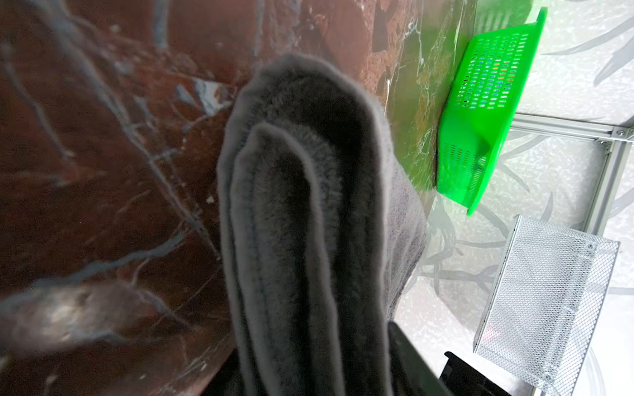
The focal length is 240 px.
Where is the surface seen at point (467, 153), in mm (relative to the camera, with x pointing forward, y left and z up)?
(395, -253, 70)

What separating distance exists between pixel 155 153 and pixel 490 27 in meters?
0.639

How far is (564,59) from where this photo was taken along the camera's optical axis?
0.478 metres

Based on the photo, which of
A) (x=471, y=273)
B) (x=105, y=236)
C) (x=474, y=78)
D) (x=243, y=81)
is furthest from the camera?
(x=471, y=273)

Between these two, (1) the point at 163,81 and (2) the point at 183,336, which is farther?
(2) the point at 183,336

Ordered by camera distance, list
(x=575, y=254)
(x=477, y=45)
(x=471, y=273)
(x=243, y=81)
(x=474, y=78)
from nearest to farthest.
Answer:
(x=243, y=81)
(x=474, y=78)
(x=477, y=45)
(x=575, y=254)
(x=471, y=273)

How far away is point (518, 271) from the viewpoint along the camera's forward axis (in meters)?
0.597

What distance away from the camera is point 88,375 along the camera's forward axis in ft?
0.237

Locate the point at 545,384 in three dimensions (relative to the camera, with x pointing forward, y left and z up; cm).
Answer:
(54.1, -53.0, -40.4)

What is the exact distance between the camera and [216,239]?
96 mm

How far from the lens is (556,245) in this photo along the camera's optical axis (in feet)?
1.881

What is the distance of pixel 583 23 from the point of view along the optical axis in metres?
0.402

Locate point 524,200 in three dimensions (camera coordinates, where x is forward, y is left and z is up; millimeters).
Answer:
(666, -589, -6)

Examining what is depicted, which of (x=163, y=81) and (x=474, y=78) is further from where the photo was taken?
(x=474, y=78)

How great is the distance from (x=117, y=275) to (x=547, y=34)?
69.3 centimetres

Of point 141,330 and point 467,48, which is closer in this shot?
point 141,330

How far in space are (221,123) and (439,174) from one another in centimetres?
55.6

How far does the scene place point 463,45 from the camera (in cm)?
39.4

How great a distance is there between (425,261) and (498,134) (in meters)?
0.511

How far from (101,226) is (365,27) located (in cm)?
15.0

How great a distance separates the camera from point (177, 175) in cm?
7.6

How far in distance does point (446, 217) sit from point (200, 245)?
0.801m

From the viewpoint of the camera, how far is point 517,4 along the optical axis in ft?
1.352
